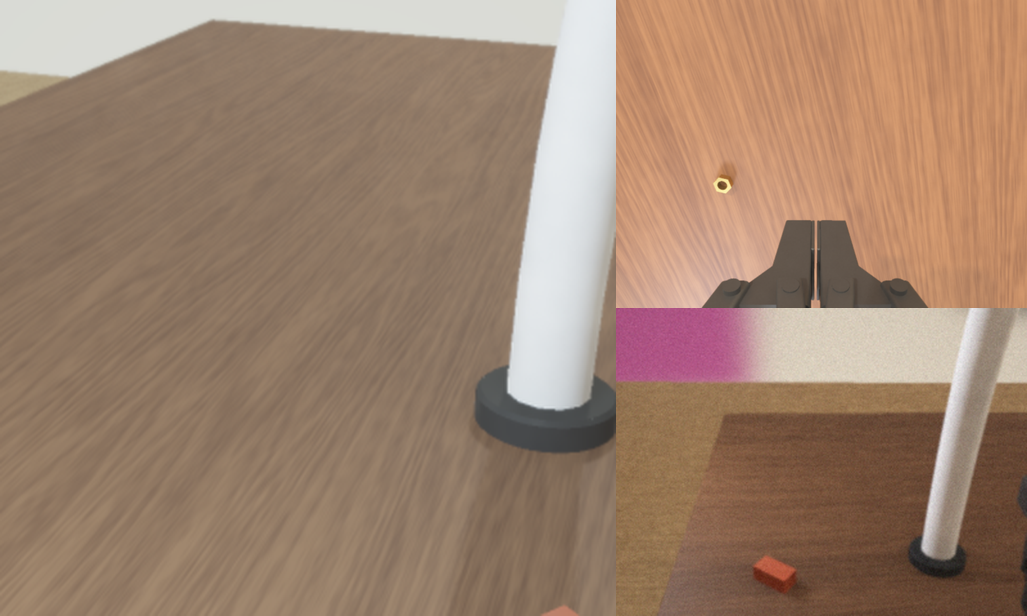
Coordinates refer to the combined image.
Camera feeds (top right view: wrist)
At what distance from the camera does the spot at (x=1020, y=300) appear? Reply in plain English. 30.0 cm.
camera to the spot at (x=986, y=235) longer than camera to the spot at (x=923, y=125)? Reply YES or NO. YES.
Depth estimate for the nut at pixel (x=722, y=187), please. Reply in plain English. Depth: 25.7 cm.
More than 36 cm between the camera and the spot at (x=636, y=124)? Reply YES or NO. NO.
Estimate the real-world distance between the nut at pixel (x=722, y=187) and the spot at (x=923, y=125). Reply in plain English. That's roughly 16.8 cm.
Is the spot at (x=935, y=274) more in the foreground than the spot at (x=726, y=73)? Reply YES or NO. NO.
